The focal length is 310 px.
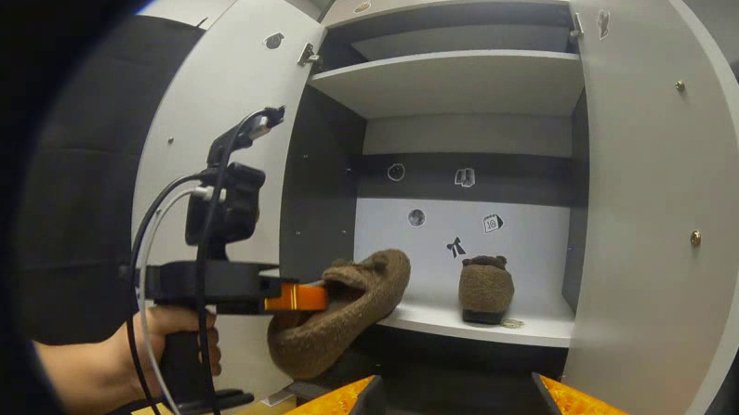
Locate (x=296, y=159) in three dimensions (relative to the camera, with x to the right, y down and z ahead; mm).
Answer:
(-138, -102, 530)

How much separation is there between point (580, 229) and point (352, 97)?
1.765ft

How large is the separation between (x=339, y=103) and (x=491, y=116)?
341 mm

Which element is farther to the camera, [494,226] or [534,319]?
[494,226]

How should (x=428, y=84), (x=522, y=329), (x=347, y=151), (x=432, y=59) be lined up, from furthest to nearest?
(x=347, y=151), (x=428, y=84), (x=432, y=59), (x=522, y=329)

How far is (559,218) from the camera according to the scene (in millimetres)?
518

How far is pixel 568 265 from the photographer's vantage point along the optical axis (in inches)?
18.54

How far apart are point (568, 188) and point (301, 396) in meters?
0.698

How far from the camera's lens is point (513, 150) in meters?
0.580

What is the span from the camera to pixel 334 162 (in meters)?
0.648

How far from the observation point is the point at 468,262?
18.15 inches

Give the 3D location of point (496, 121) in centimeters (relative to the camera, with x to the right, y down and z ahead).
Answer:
(26.9, -23.3, 60.6)

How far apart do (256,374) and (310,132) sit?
491 mm

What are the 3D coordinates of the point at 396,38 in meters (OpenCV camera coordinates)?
(0.022, -0.441, 0.576)

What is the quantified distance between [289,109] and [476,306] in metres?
0.474

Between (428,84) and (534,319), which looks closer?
(534,319)

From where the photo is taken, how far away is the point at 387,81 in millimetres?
521

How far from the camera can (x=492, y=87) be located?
484mm

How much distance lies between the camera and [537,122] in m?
0.560

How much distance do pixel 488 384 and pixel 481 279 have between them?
0.889 ft

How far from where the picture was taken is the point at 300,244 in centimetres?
55.1

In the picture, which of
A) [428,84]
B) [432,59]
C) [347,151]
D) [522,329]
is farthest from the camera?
[347,151]

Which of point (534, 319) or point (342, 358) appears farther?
point (342, 358)
